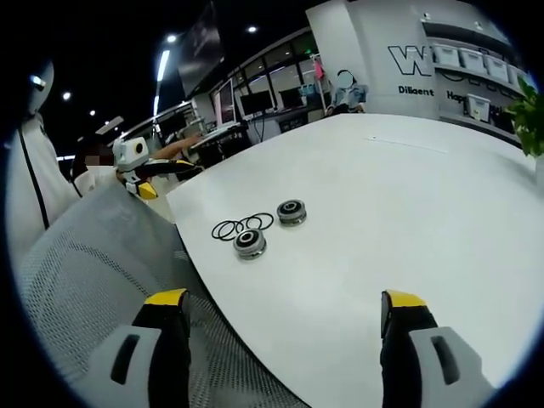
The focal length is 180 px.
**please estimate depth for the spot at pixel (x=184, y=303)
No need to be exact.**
9 centimeters.

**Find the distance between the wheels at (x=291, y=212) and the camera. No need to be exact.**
25 centimeters.

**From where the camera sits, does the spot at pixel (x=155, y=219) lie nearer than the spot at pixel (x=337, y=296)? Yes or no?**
No.

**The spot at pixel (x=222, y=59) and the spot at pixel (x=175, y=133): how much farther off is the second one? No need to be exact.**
267 centimeters.

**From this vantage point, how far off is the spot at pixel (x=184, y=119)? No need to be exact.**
309 centimeters.

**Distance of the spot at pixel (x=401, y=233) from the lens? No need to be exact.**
18 centimeters.

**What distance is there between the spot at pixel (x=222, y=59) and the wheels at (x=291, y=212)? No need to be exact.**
68 centimeters.

